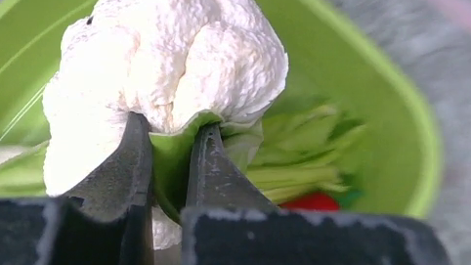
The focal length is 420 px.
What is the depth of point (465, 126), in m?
0.318
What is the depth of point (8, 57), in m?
0.303
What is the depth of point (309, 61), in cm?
31.1
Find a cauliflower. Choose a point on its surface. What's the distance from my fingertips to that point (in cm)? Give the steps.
Where the fingertips would meet: pixel (182, 125), depth ≈ 14.9 cm
Cauliflower: pixel (174, 54), depth ≈ 13.5 cm
Ahead = object depth - fingertip depth = 13.5 - 14.9 = -1.4 cm
Right of the fingertips ≈ -0.2 cm
Down from the fingertips ≈ -2.4 cm
Total distance = sqrt(ahead^2 + right^2 + down^2) = sqrt((-1.4)^2 + (-0.2)^2 + (-2.4)^2) = 2.8 cm
